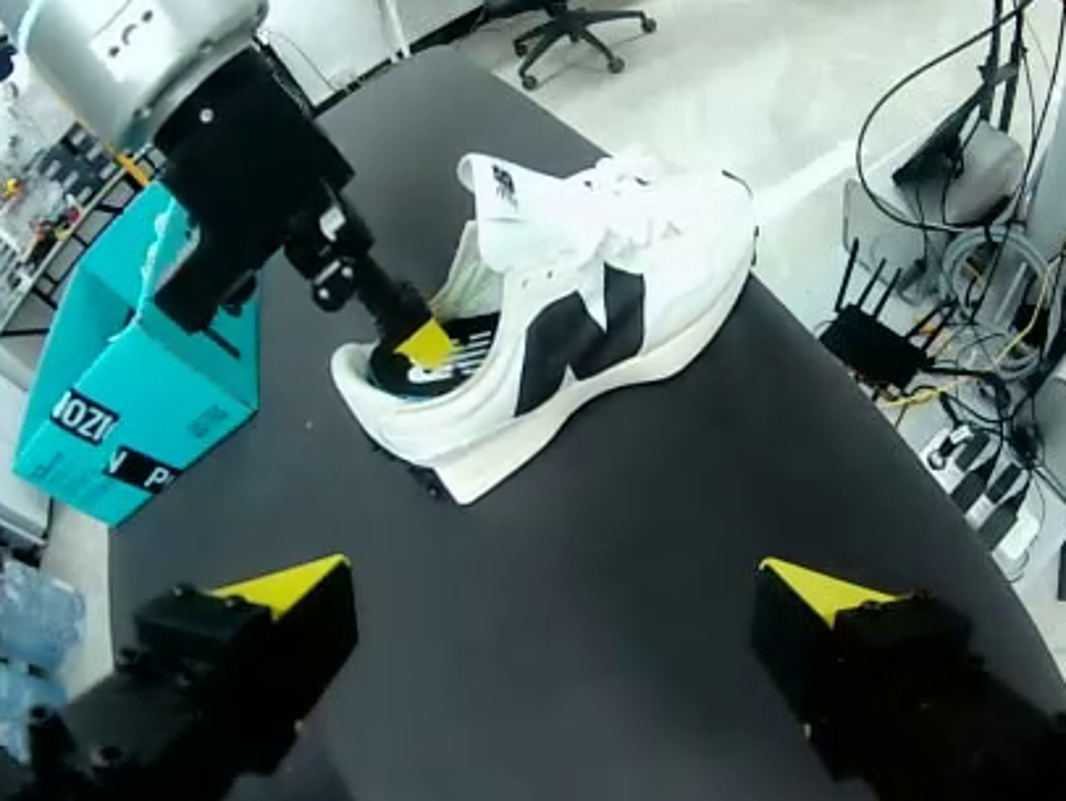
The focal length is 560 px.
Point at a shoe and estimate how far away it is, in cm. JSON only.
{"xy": [594, 282], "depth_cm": 30.7}
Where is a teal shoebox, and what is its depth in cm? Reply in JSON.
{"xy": [132, 400], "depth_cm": 40.0}
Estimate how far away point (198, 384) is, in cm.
42.7
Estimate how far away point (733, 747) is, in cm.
22.2
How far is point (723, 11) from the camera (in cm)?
205.2
